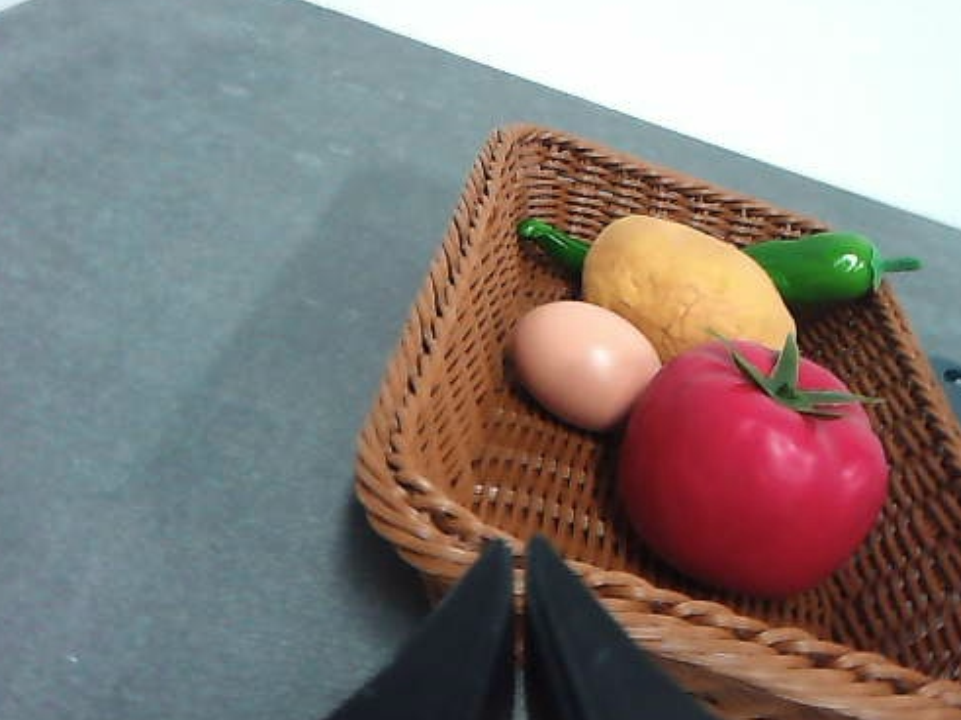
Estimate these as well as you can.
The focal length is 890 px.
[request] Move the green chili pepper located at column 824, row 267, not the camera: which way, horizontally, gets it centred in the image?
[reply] left
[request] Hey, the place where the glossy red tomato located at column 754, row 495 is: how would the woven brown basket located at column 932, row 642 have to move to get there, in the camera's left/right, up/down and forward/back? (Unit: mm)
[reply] left: 57 / up: 46 / back: 19
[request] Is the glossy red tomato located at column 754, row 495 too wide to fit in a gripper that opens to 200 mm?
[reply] Nope.
